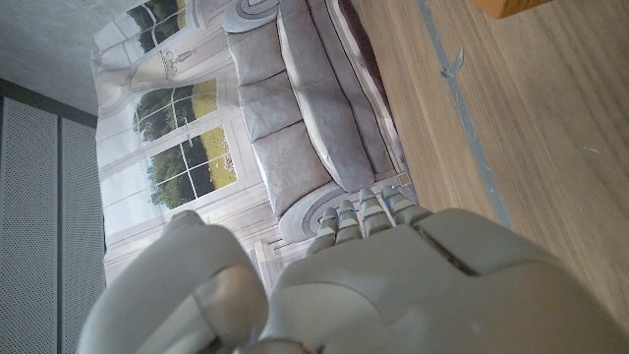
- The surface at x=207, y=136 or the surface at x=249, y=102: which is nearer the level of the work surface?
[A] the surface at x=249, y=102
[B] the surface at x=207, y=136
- [A] the surface at x=249, y=102
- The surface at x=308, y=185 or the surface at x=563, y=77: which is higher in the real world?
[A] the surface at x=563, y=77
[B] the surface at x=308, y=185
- [B] the surface at x=308, y=185
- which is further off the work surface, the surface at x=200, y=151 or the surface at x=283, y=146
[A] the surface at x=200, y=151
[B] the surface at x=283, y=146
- [A] the surface at x=200, y=151
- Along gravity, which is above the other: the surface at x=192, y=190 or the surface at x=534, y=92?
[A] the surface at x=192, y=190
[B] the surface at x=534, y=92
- [A] the surface at x=192, y=190
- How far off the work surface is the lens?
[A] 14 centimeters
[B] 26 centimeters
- [A] 14 centimeters
